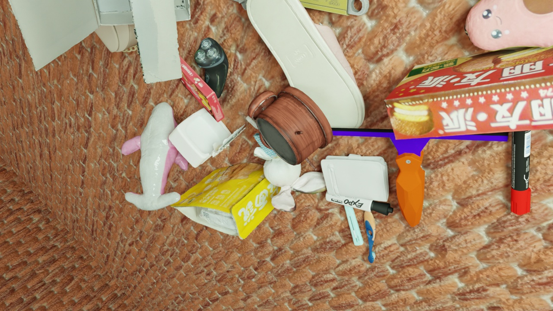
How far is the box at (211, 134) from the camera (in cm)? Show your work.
Endpoints: (193, 167), (243, 125)
Real size: about 13.8 cm
Size in the image = sqrt((243 - 193)^2 + (167 - 125)^2) = 65 px
Focal length: about 400 px
Depth = focal length * real size / size in the image = 400 * 13.8 / 65 = 84.9 cm
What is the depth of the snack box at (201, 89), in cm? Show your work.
Endpoints: (180, 57), (220, 121)
Real size: about 15.3 cm
Size in the image = sqrt((220 - 180)^2 + (121 - 57)^2) = 75 px
Depth = focal length * real size / size in the image = 400 * 15.3 / 75 = 81.6 cm
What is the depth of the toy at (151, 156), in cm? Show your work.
Endpoints: (155, 105), (163, 208)
Real size: about 24.8 cm
Size in the image = sqrt((163 - 155)^2 + (208 - 105)^2) = 103 px
Depth = focal length * real size / size in the image = 400 * 24.8 / 103 = 96.3 cm
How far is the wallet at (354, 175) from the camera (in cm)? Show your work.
Endpoints: (322, 171), (388, 177)
Real size: about 11.8 cm
Size in the image = sqrt((388 - 322)^2 + (177 - 171)^2) = 66 px
Depth = focal length * real size / size in the image = 400 * 11.8 / 66 = 71.5 cm
